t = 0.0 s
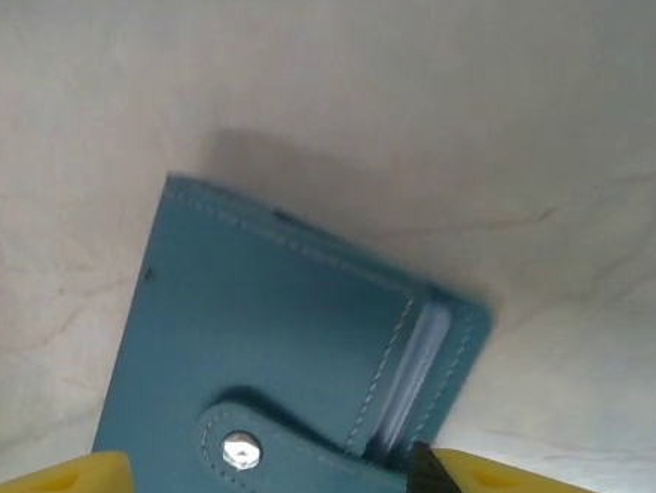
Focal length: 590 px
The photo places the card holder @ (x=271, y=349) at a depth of 5 inches.
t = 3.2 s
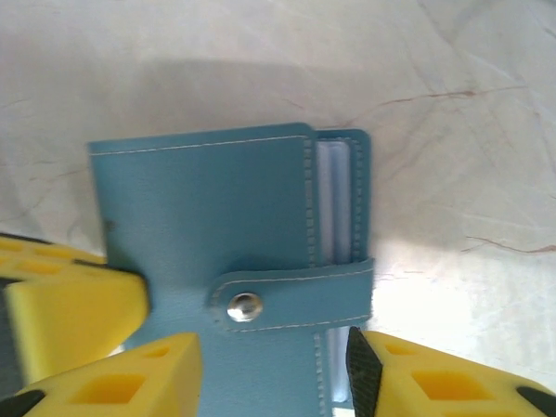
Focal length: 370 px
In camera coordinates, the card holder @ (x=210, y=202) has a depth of 4 inches.
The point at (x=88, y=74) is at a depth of 5 inches.
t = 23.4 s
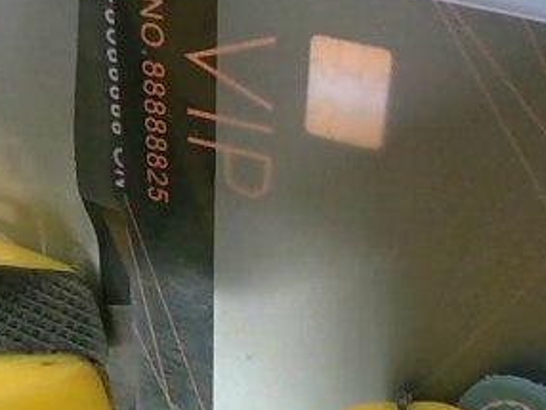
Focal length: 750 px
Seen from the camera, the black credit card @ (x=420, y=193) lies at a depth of 3 inches.
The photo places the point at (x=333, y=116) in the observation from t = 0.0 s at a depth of 6 inches.
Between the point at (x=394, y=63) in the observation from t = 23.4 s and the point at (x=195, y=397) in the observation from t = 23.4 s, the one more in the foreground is the point at (x=394, y=63) in the observation from t = 23.4 s.
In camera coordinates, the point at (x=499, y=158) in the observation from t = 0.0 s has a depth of 5 inches.
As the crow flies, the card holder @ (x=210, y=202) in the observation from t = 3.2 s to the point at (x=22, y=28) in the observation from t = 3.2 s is 4 inches.
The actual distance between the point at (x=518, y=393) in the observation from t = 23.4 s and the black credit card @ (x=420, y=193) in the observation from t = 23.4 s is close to 1 inch.
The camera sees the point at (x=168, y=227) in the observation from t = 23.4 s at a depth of 4 inches.
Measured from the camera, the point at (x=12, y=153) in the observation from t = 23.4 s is 4 inches away.
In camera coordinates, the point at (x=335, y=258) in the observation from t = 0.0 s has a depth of 5 inches.
